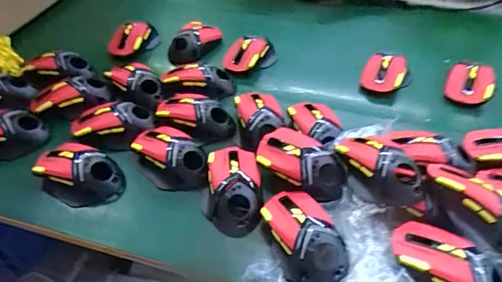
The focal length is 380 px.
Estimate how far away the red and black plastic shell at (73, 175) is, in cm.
49.5
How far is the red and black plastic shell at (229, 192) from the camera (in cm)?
47.2
